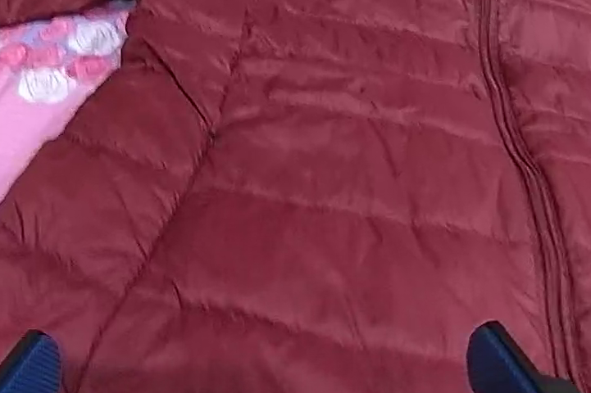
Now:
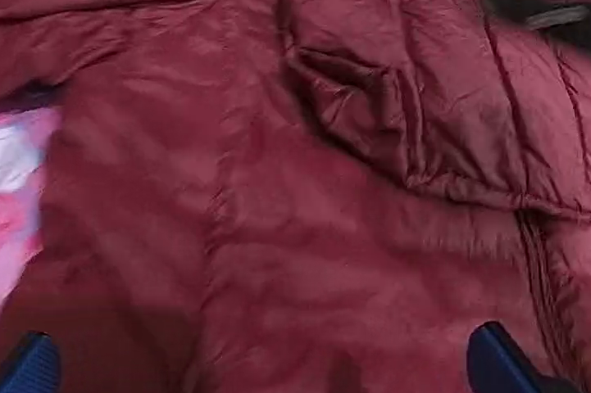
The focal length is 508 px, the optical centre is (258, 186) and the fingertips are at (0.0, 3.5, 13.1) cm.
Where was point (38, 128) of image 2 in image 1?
[123, 16]
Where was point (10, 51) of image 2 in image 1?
out of view
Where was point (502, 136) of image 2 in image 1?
[463, 14]
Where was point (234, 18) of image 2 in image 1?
out of view
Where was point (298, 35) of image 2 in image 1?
out of view
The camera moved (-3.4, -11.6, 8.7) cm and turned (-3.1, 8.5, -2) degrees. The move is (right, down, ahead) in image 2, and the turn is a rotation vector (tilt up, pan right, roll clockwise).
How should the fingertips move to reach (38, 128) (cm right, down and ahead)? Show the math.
Match in image 1: (123, 16)
Lens distortion: too large to triangulate
Estimated depth ≈ 24.1 cm
Right of the camera ≈ -11.2 cm
Down from the camera ≈ -2.9 cm
From the fingertips = (right, down, depth) - fingertips = (-11.2, -2.9, 24.1) - (0.0, 3.5, 13.1) = (-11.2, -6.4, 11.0) cm
Between the fingers? no
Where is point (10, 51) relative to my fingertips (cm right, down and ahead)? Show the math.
Match in image 1: out of view, so can't triangulate
Estimated depth ≈ 23.7 cm
Right of the camera ≈ -13.0 cm
Down from the camera ≈ -7.1 cm
From the fingertips = (right, down, depth) - fingertips = (-13.0, -7.1, 23.7) - (0.0, 3.5, 13.1) = (-13.0, -10.6, 10.6) cm
Between the fingers? no
